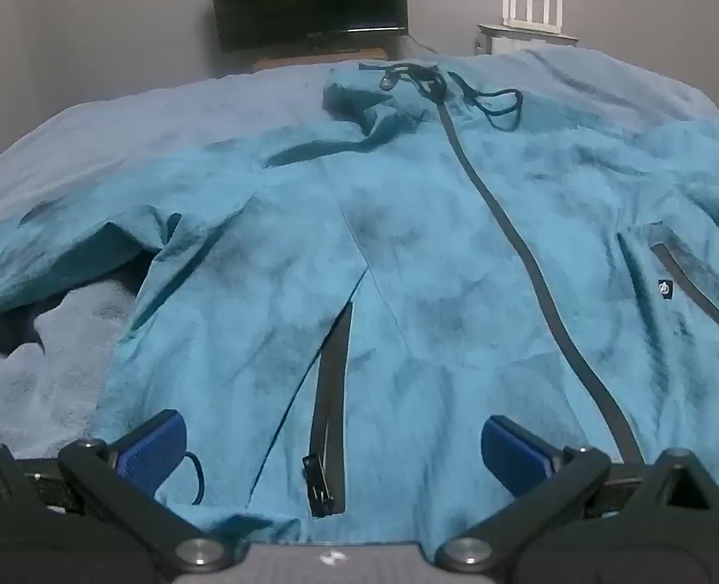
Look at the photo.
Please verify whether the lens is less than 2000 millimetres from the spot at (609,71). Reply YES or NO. YES
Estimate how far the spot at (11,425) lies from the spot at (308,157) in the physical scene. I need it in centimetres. about 42.3 centimetres
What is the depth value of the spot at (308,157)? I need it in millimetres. about 528 millimetres
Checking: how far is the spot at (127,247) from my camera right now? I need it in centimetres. about 33.4 centimetres
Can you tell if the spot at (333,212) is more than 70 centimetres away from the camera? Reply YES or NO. NO
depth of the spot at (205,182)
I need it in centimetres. about 43.7 centimetres
